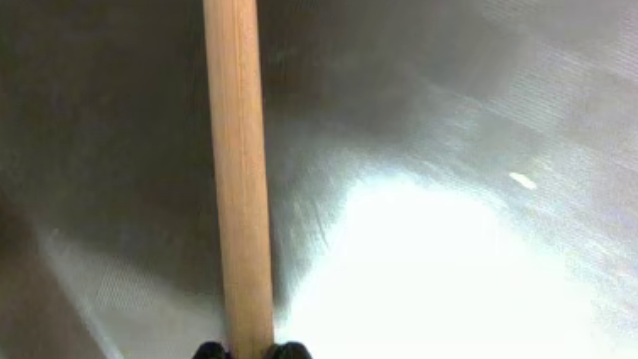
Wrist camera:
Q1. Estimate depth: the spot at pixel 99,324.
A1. ~103 millimeters.

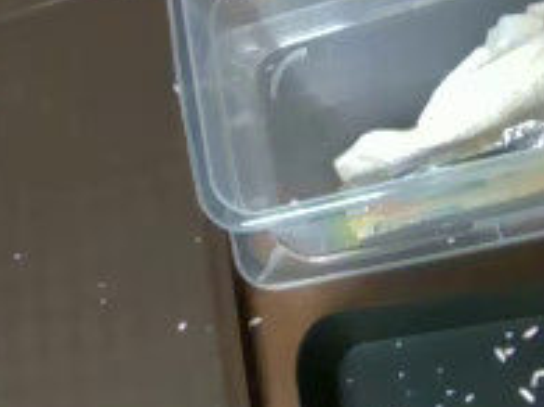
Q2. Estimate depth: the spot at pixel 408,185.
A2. ~372 millimeters.

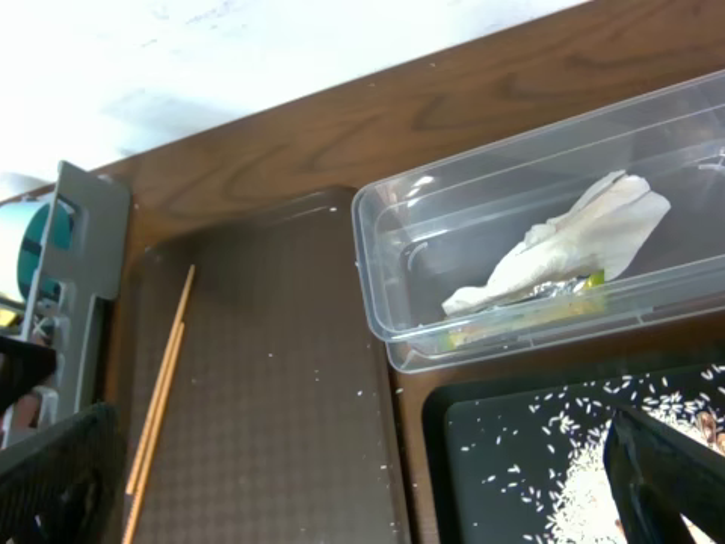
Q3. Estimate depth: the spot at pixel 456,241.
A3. ~456 millimeters.

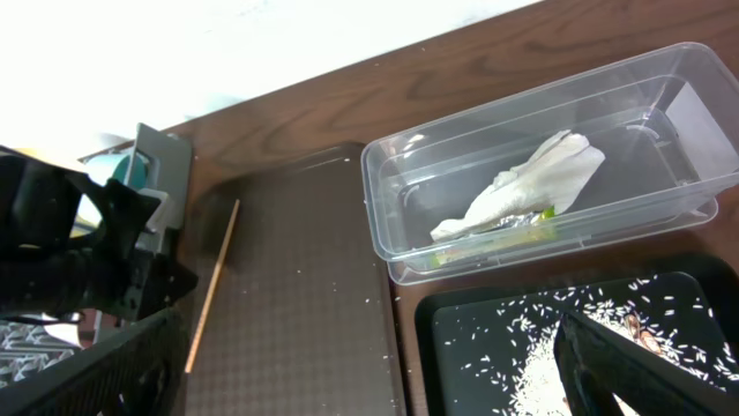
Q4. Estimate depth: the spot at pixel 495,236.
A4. ~353 millimeters.

